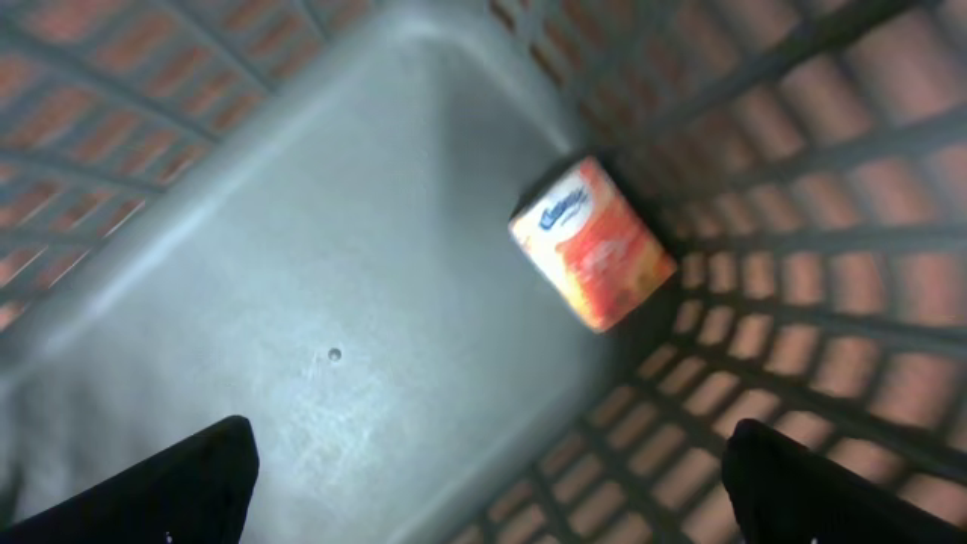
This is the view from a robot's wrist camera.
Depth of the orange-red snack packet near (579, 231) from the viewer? Approx. 24.3 centimetres
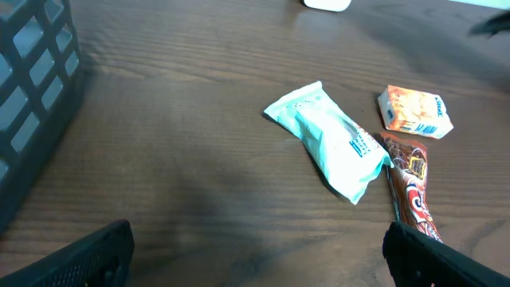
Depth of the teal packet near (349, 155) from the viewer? Approx. 22.9 centimetres
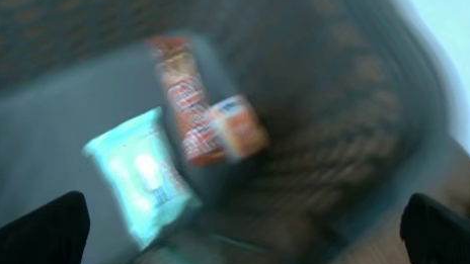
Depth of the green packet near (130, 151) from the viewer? Approx. 35.9 centimetres
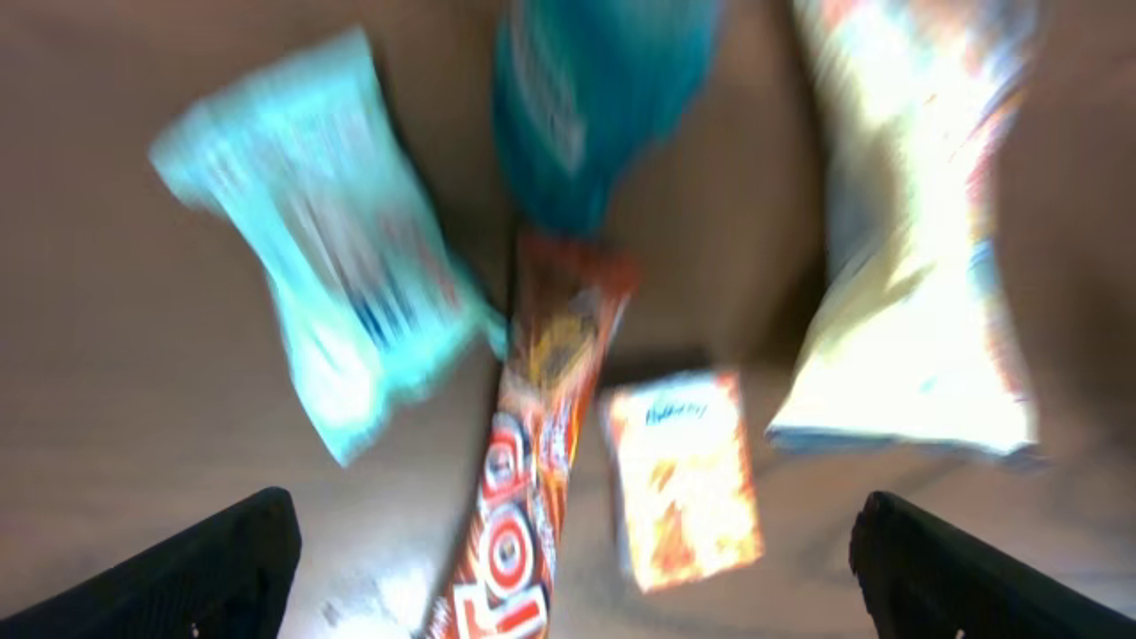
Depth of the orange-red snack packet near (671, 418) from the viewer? Approx. 21.6 centimetres
